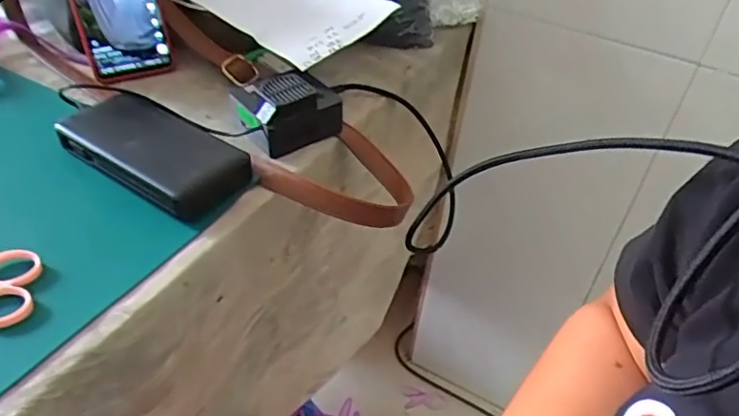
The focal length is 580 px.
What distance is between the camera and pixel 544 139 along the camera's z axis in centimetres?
92.6

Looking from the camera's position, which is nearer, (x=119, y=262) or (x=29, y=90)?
(x=29, y=90)

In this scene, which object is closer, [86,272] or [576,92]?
[86,272]

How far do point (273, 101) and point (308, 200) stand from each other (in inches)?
3.54

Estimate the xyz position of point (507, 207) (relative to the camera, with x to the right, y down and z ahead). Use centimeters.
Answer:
(19.3, -0.1, 81.1)

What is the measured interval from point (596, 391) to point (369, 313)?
22.22 inches

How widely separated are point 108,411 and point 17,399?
6.5cm

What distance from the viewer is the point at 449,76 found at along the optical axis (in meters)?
0.761

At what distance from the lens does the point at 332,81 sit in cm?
61.8

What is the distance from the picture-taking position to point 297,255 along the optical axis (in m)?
0.530

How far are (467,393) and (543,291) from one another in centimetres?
34.4

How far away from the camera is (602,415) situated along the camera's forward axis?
0.317 metres

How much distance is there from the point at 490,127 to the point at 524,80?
0.088m

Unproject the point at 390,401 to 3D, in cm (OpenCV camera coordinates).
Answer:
(4.3, 38.5, 115.4)

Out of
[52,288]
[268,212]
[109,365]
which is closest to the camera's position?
[109,365]

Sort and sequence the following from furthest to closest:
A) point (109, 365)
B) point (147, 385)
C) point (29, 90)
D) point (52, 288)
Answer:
point (52, 288)
point (29, 90)
point (147, 385)
point (109, 365)

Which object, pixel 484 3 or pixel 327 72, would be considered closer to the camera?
pixel 327 72

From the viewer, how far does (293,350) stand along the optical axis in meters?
0.631

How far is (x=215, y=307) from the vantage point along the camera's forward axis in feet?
1.414

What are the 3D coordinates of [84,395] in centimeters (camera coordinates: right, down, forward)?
(-16.6, 10.9, 33.8)

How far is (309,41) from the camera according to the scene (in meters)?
0.525

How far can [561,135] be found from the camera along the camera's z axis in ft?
3.056

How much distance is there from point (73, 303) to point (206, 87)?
272mm
